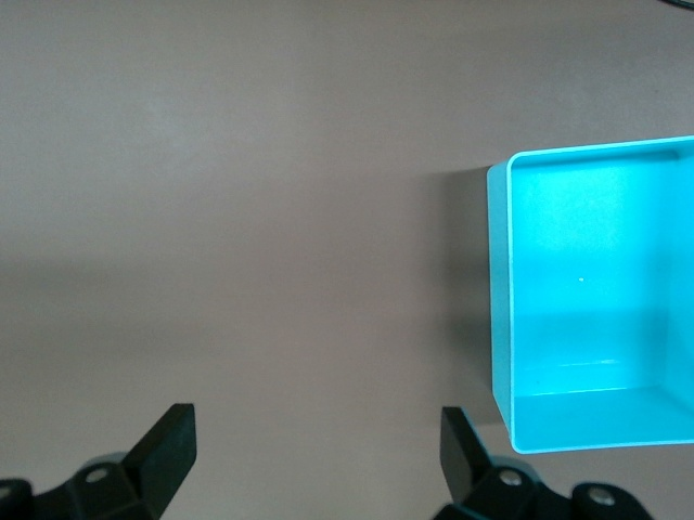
**Question:** Give me the depth of point (669, 258). Give it in centimeters. Number only.
**Answer:** 50.8

**Question:** How far off is point (573, 94) from whoever took this picture? Give it in centimeters. Number only.
**Answer:** 47.6

**Question:** Checking: how far is point (669, 258) from point (568, 504)? Give it in centimeters. Number only.
**Answer:** 53.4

**Question:** Estimate the real-world distance between point (437, 231) and point (115, 337). Give it in centimeters. Number only.
**Answer:** 43.9

**Question:** Quick one: depth of point (568, 504)? Give it in centimeters. Number only.
**Answer:** 10.0

**Question:** Tell me how far it is between point (117, 265) and point (248, 415). Give it in centimeters. Number only.
**Answer:** 26.0

